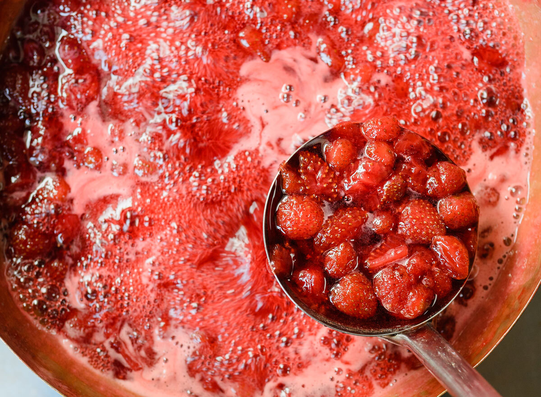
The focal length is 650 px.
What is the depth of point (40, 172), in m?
0.35
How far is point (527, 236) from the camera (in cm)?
34.1
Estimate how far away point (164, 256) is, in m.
0.35
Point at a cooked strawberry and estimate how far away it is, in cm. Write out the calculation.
Position in the image: (401, 293)
Opposite edges: (376, 274), (425, 310)
Size in pixels = sqrt((425 - 376)^2 + (310 - 274)^2) = 61 px
Physical size ≈ 2.6 cm
Distance = focal length * physical size / size in pixels = 650 * 2.6 / 61 = 27.7 cm
